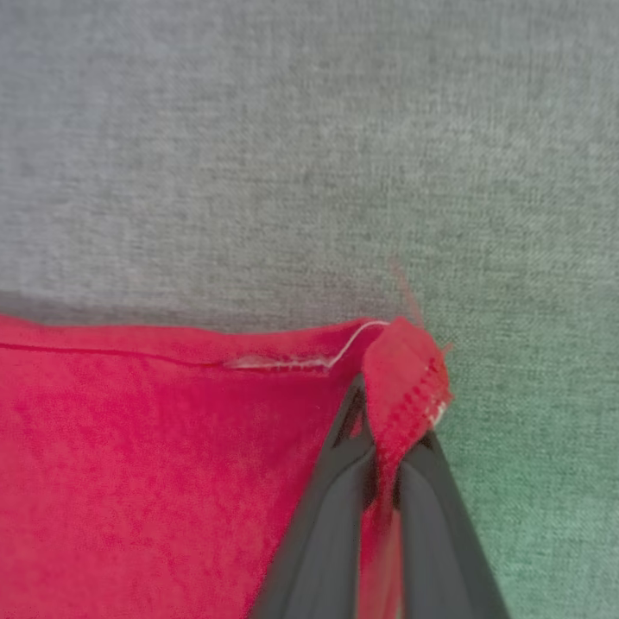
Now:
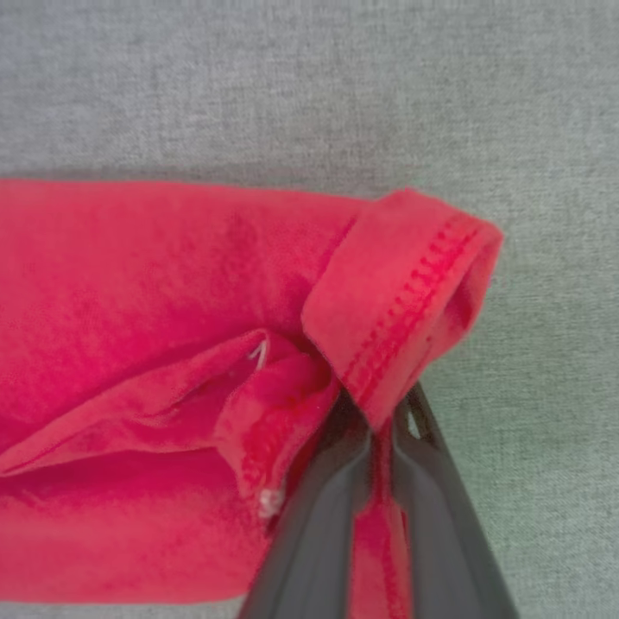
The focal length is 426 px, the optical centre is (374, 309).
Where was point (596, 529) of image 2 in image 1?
out of view
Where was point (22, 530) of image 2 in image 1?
out of view
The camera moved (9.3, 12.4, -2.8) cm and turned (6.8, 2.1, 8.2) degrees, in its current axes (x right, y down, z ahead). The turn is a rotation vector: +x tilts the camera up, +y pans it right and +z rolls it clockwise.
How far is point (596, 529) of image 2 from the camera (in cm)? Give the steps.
In image 1: out of view, so can't triangulate
Depth by eye ≈ 13.0 cm
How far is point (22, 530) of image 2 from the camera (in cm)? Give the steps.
In image 1: out of view, so can't triangulate
Depth by eye ≈ 11.3 cm
